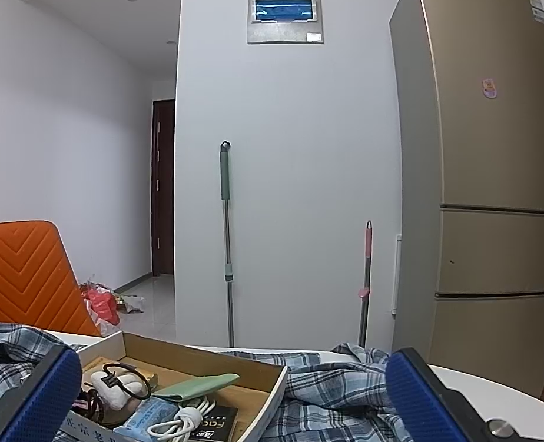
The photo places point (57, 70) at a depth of 2.31 metres.
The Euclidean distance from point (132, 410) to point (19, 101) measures 2.45 metres.
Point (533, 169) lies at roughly 0.89 metres from the camera.
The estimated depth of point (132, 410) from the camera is 0.31 metres.
